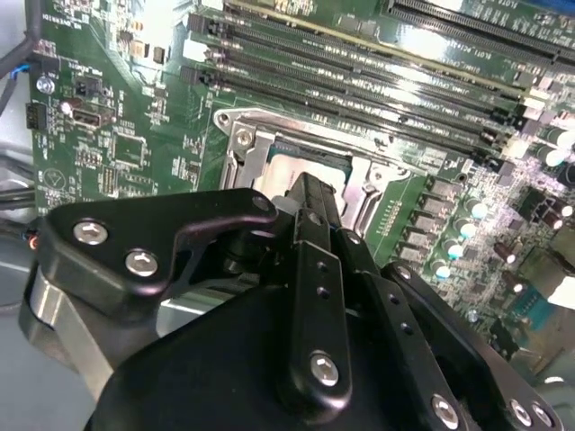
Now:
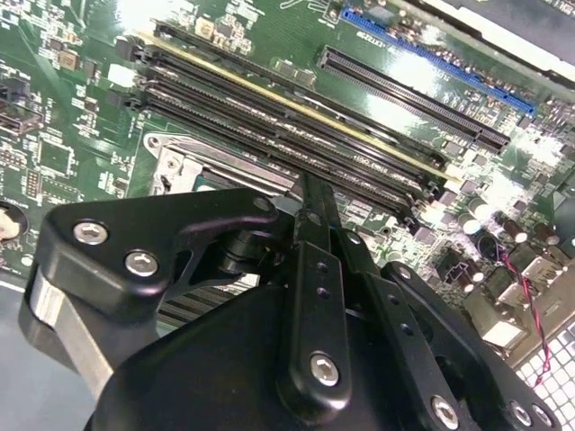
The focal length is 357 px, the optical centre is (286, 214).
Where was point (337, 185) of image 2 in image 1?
[410, 135]
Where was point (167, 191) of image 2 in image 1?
[240, 166]
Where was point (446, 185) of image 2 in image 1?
[526, 115]
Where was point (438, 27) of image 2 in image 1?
out of view
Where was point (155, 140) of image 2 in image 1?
[224, 117]
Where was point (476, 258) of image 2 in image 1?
[559, 195]
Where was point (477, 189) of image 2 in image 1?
[554, 119]
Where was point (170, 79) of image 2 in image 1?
[236, 52]
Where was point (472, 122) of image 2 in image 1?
[549, 44]
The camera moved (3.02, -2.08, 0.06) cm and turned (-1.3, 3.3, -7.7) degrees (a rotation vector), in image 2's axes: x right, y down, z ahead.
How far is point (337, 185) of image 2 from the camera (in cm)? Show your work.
Same point in image 1: (410, 135)
Lens distortion: small
Without the rotation = (410, 135) rotated by (1.3, -3.3, 7.7) degrees = (398, 144)
Disparity in x = 398 - 337 = 61 px
Pixels from centre = 398 - 286 = 112 px
Depth = (focal length × move right - pixels from centre × move ahead) / disparity = (357 × 3.02 - 112 × 0.06) / 61 = (1078.14 - 6.72) / 61 = 1071.42 / 61 = 17.6 cm
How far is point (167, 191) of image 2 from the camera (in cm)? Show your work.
Same point in image 1: (240, 166)
Lens distortion: small
Without the rotation = (240, 166) rotated by (1.3, -3.3, 7.7) degrees = (226, 150)
Disparity in x = 226 - 167 = 59 px
Pixels from centre = 226 - 286 = -60 px
Depth = (focal length × move right - pixels from centre × move ahead) / disparity = (357 × 3.02 - (-60) × 0.06) / 59 = (1078.14 - (-3.6)) / 59 = 1081.74 / 59 = 18.3 cm
